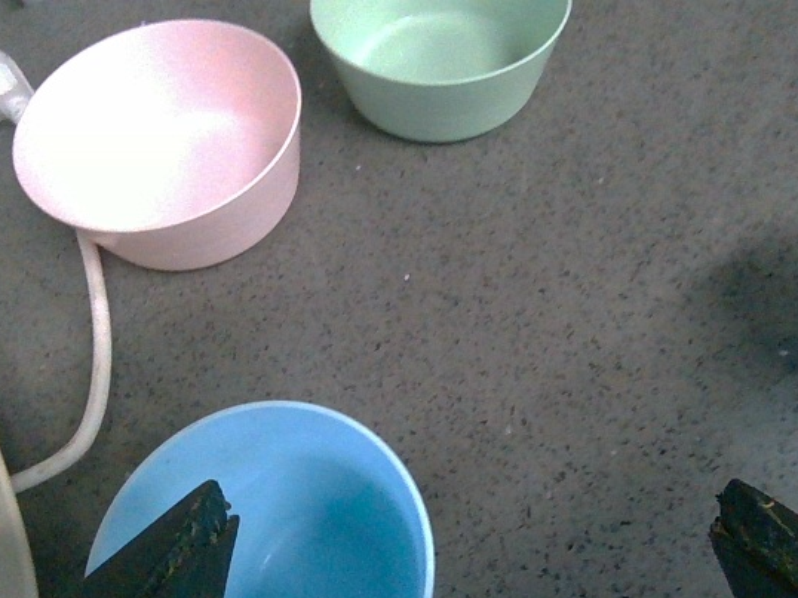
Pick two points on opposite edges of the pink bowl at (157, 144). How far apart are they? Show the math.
Physical size: about 11.2 cm
Edges: (14, 144), (298, 144)
Size in the image = 298 - 14 = 284 px
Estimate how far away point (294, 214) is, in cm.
27.2
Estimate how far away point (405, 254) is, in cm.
26.0
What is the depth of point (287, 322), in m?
0.249
